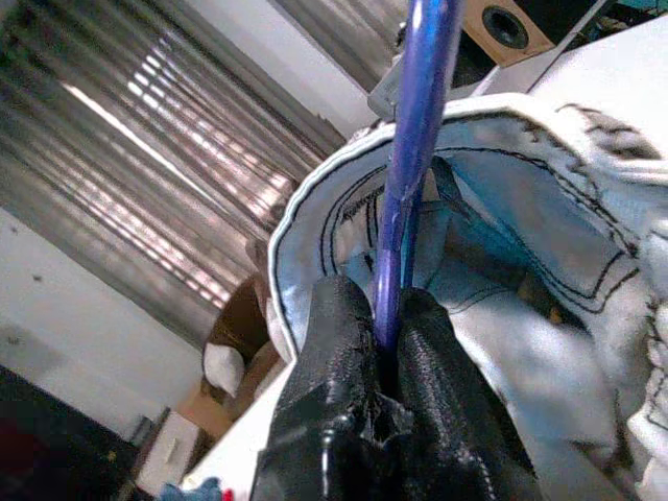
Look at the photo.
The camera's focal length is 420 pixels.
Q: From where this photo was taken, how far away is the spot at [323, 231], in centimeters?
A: 15.4 centimeters.
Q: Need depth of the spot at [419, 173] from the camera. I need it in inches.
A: 2.7 inches.
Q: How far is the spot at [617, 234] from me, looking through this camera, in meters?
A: 0.105 meters.
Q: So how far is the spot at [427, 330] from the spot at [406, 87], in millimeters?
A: 39 millimeters.
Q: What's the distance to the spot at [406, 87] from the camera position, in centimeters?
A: 6.4 centimeters.
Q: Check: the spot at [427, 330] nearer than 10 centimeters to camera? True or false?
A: True.
